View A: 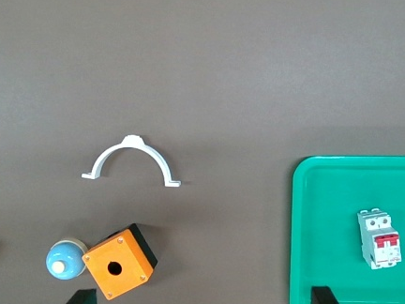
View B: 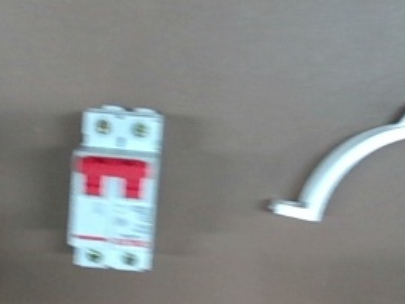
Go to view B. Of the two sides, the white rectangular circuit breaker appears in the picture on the left.
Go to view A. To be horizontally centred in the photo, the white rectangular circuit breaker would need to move left.
